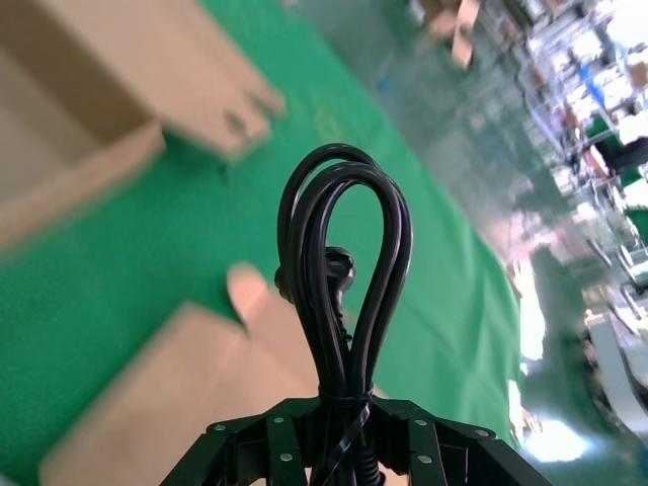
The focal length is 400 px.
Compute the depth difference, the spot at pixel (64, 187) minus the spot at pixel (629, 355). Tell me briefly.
Close to -2.38m.
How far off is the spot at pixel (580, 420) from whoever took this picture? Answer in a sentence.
It's roughly 2.50m from the lens.
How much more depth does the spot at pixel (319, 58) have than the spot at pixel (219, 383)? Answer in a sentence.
I'd say 0.29m.
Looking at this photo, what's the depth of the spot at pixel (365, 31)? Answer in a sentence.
I'd estimate 2.82m.
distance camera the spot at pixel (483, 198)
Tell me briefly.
About 3.06m.
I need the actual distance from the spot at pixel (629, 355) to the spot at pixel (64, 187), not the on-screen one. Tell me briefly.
roughly 3.29m
